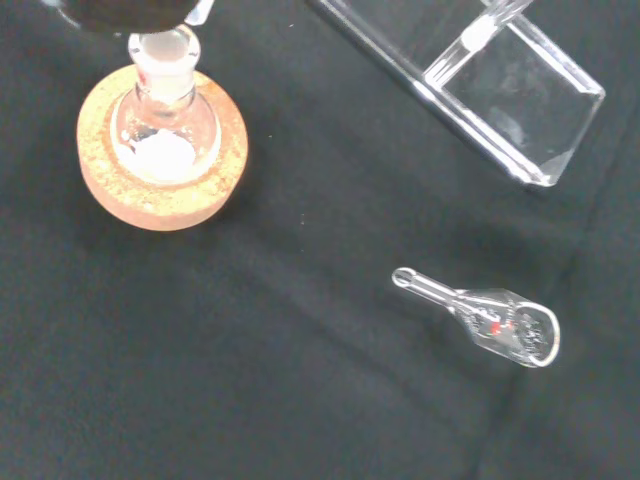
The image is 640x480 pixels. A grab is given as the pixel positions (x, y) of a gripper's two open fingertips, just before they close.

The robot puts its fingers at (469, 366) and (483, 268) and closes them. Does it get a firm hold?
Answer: Yes

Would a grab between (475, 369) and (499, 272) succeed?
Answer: Yes

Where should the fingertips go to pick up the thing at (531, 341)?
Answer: [[467, 354], [484, 273]]

